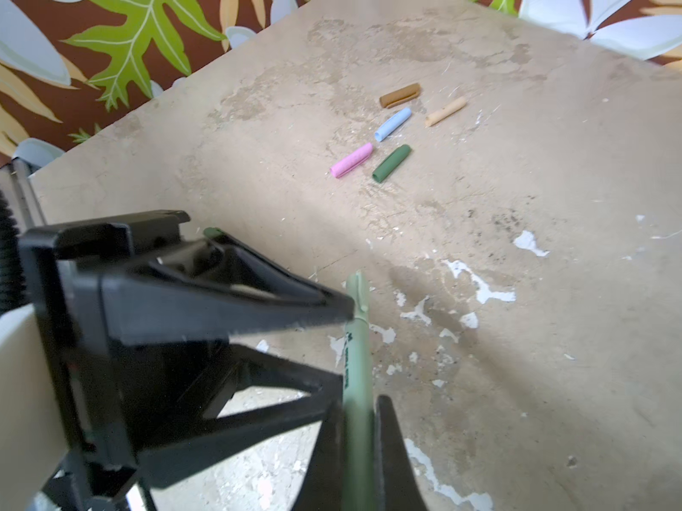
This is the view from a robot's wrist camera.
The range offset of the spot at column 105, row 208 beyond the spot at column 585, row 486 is 19 cm.
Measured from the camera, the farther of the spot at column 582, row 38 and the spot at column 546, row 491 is the spot at column 582, row 38.
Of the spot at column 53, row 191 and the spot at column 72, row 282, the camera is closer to the spot at column 72, row 282.
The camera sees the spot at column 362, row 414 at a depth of 9 cm.
